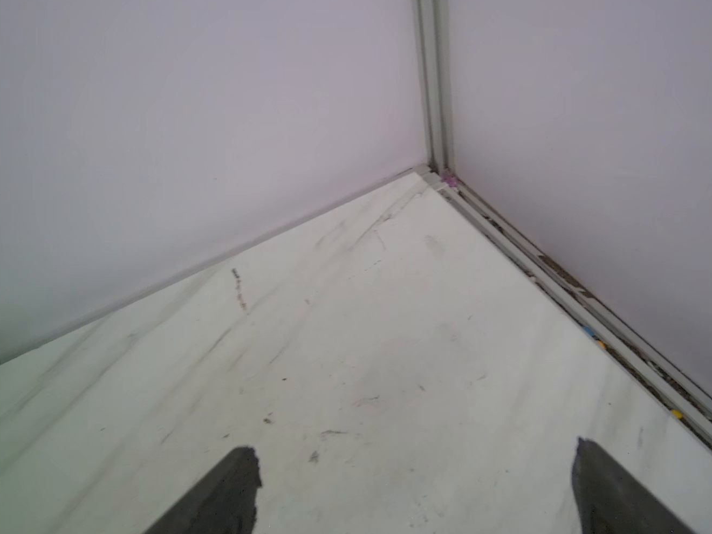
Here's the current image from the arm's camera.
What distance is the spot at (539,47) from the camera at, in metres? Its depth is about 0.31 metres.
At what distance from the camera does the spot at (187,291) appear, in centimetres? 47 centimetres or so.
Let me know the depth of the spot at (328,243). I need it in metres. That's 0.47 metres.
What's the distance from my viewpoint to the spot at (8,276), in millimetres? Close to 446 millimetres.
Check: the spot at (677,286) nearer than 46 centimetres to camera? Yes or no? yes
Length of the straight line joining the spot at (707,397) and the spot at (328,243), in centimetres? They're about 40 centimetres apart.
